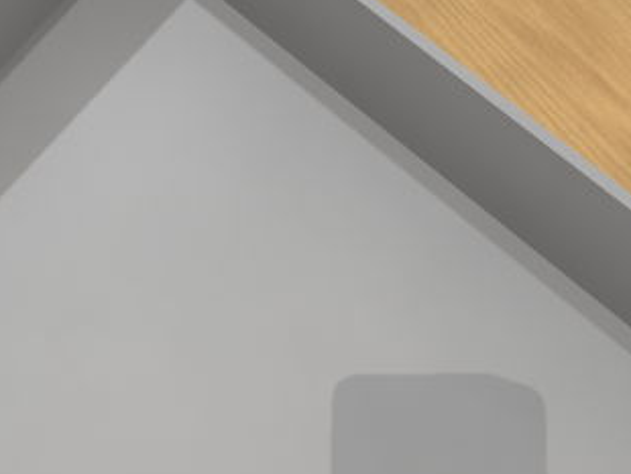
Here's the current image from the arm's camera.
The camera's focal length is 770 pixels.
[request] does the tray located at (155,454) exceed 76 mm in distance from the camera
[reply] Yes
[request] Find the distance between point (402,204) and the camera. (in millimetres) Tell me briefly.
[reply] I'd say 190 mm.
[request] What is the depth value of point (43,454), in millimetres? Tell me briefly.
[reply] 169 mm, roughly.
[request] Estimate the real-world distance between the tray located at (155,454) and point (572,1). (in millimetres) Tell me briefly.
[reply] 145 mm or so.
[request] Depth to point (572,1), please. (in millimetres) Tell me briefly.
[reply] I'd say 209 mm.
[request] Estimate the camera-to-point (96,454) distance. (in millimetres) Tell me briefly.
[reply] It's 170 mm away.
